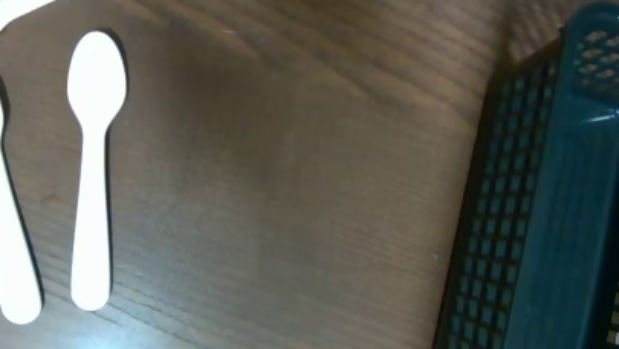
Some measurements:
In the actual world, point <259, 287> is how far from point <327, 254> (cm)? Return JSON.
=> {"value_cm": 4.8}
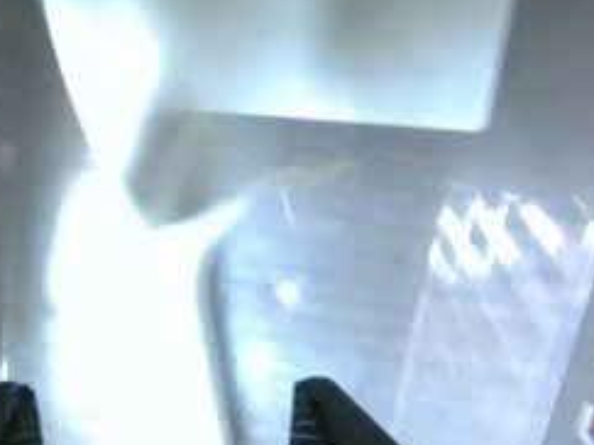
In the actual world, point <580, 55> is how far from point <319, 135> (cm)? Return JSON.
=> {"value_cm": 4.2}
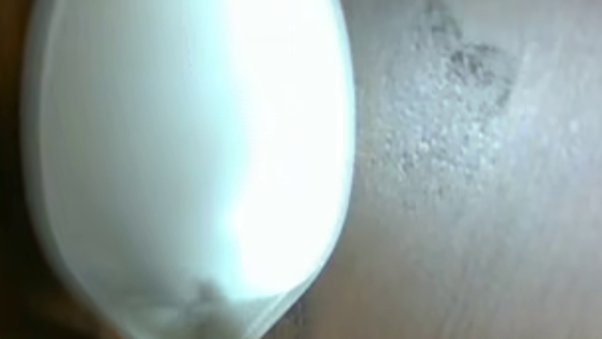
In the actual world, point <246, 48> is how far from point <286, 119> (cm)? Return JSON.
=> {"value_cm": 1.0}
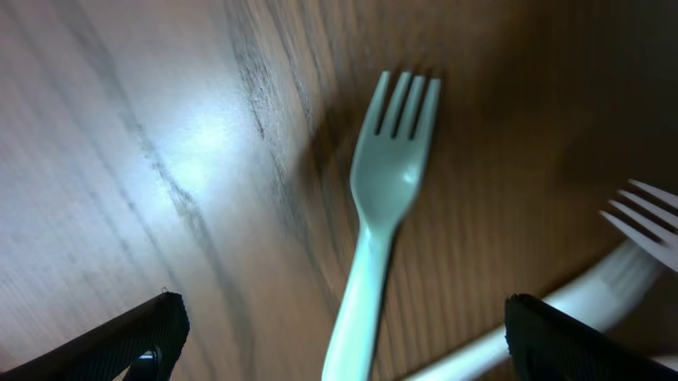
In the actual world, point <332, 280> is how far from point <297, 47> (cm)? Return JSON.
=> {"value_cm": 9.7}
